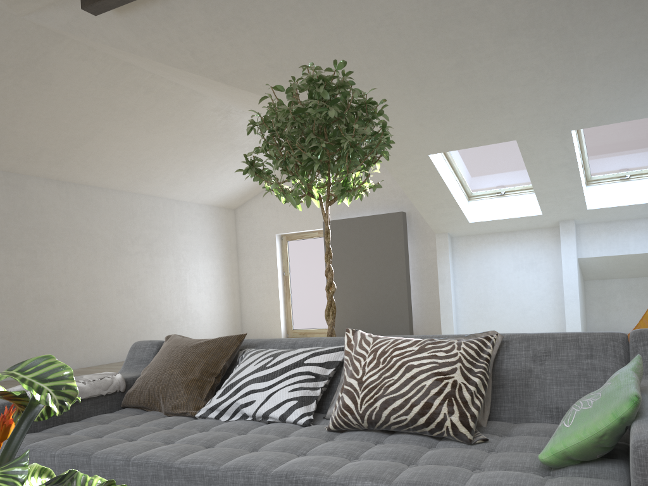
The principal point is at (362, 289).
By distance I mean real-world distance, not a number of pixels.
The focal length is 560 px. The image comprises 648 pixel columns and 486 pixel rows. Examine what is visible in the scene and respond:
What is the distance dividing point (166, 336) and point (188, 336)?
797 cm

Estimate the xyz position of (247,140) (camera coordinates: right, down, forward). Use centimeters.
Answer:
(-191, -246, 926)

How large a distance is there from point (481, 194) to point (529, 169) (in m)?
1.40

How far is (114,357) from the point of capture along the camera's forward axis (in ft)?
29.1

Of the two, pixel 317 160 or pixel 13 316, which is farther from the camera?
pixel 13 316

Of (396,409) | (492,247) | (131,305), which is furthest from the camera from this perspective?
(131,305)

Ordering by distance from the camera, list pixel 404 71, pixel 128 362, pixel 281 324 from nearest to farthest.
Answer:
pixel 128 362
pixel 404 71
pixel 281 324

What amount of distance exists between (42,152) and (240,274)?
193 inches

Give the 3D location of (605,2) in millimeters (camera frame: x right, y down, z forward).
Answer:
(1954, -2317, 4528)

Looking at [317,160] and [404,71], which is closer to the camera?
[317,160]

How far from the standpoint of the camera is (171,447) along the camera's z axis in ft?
5.85

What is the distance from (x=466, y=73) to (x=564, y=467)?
481cm

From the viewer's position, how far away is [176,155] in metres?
8.85

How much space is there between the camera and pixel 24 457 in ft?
2.13

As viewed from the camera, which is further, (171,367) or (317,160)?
(317,160)

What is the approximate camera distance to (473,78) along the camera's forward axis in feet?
18.0

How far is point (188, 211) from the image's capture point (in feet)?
34.7

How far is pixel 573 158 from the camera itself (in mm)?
6575

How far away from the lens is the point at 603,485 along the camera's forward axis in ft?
4.05

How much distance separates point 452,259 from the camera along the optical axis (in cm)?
887

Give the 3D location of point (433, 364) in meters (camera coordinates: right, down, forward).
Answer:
(0.22, 0.24, 1.76)

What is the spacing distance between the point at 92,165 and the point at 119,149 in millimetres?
508

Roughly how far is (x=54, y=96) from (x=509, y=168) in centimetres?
570
